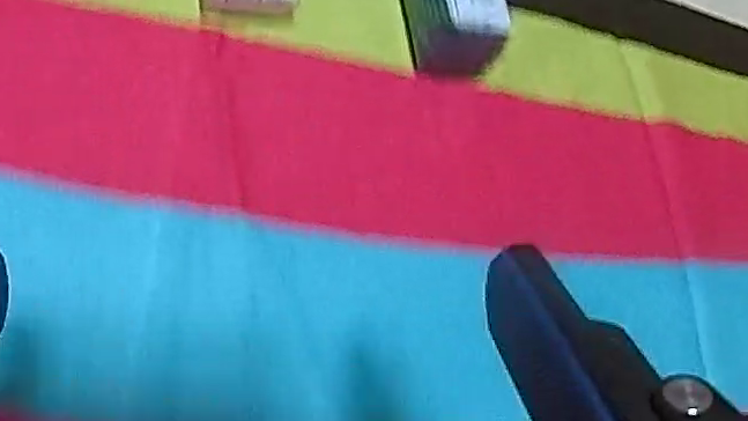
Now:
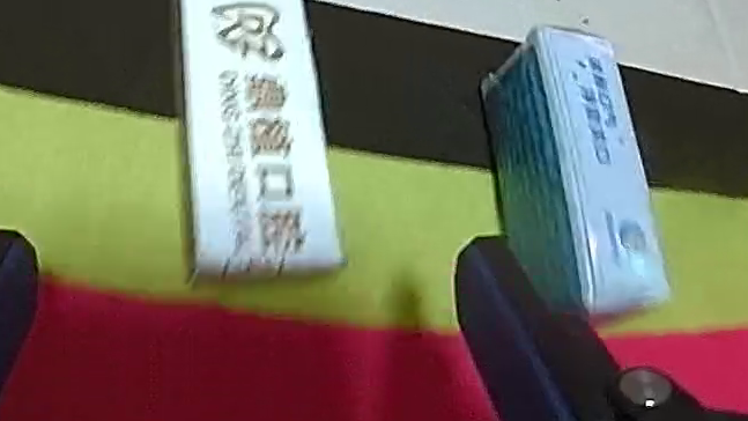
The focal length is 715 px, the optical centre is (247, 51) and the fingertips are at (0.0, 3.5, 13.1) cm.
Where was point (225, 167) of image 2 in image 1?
out of view
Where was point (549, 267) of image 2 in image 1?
[429, 12]
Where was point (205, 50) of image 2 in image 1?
out of view
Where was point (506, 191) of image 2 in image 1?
out of view
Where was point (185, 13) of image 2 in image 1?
out of view
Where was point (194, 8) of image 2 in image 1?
out of view
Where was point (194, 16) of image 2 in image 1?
out of view
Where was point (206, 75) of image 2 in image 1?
out of view
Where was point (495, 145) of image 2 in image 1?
out of view
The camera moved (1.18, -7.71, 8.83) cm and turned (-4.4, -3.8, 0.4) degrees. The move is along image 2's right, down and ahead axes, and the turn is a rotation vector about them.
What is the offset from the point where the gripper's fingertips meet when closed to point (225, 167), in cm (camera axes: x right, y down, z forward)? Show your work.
Same point in image 1: out of view, so can't triangulate
Depth ≈ 14.2 cm
Right of the camera = (x - centre x) * depth / focal length = (225 - 247) * 14.2 / 715 = -0.4 cm
Down from the camera = (y - centre y) * depth / focal length = (167 - 51) * 14.2 / 715 = 2.3 cm
From the fingertips = (right, down, depth) - fingertips = (-0.4, 2.3, 14.2) - (0.0, 3.5, 13.1) = (-0.4, -1.2, 1.1) cm
Would closing now pinch that exact spot? maybe
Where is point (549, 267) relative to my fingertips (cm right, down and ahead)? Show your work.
Same point in image 1: (429, 12)
Lens distortion: too large to triangulate
Depth ≈ 14.0 cm
Right of the camera ≈ 6.6 cm
Down from the camera ≈ 4.7 cm
From the fingertips = (right, down, depth) - fingertips = (6.6, 4.7, 14.0) - (0.0, 3.5, 13.1) = (6.6, 1.2, 0.9) cm
Would closing now pinch that exact spot? no
